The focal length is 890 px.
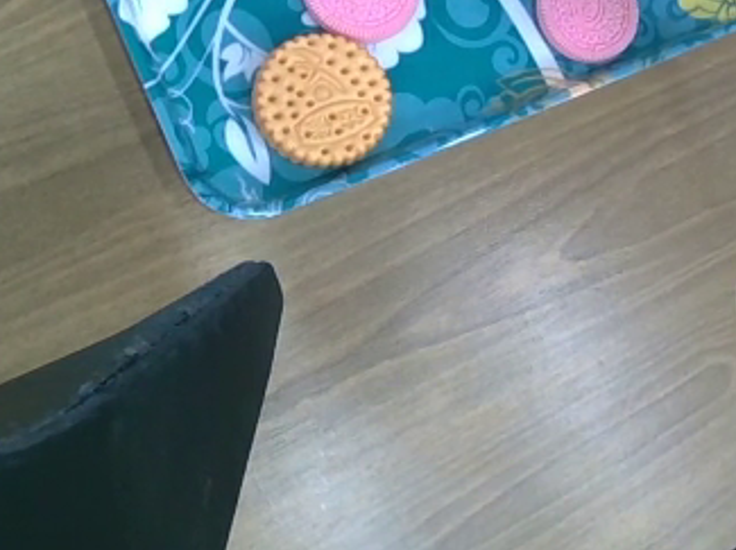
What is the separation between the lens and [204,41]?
1.030 ft

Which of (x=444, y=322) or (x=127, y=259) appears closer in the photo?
(x=127, y=259)

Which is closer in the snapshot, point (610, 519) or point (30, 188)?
point (30, 188)

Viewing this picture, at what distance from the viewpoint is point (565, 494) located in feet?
1.121

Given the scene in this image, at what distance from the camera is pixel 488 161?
1.106 feet

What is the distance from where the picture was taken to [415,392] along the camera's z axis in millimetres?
331

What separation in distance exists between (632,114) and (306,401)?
0.562 feet

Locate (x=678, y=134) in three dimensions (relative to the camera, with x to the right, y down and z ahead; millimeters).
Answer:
(130, -58, 354)

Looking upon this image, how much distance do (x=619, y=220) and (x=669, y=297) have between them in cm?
3.8

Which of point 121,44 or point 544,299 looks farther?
point 544,299

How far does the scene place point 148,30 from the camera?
310mm

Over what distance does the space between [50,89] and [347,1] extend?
0.104m

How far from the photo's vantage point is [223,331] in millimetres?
129

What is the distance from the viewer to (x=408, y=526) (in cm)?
32.9

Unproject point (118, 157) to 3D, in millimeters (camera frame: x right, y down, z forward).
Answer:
(-82, -40, 311)

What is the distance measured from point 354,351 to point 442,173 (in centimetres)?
7.3

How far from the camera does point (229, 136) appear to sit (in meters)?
0.316

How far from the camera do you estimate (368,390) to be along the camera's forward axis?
12.88 inches

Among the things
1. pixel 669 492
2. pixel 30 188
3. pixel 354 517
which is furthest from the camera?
pixel 669 492

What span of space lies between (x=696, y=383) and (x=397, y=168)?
0.497 feet

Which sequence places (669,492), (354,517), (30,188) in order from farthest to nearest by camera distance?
(669,492)
(354,517)
(30,188)

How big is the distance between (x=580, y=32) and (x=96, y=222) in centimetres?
19.0

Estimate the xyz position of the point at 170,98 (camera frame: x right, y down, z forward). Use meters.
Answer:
(-0.066, -0.061, 0.311)
